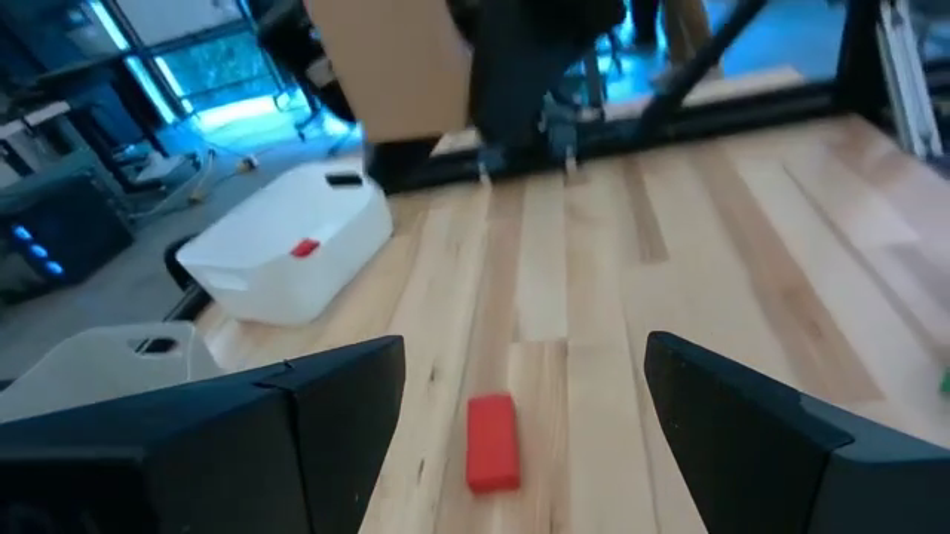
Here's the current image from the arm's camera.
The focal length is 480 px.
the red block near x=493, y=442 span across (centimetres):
3
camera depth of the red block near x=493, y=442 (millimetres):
293
